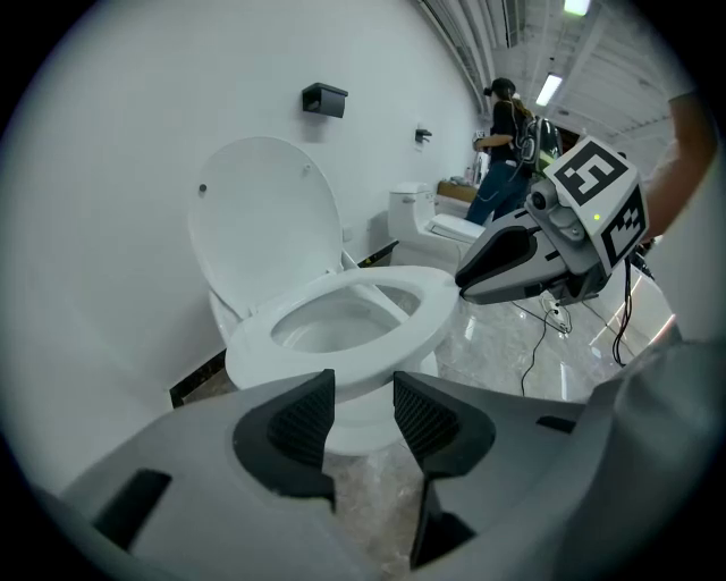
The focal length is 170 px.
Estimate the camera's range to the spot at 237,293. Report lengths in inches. 14.1 in
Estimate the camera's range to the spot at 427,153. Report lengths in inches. 55.6 in
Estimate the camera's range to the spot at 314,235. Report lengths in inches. 17.9 in
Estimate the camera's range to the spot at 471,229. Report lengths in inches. 34.8 in
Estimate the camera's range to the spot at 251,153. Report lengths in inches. 11.1 in
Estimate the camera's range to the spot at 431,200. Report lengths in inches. 44.4 in
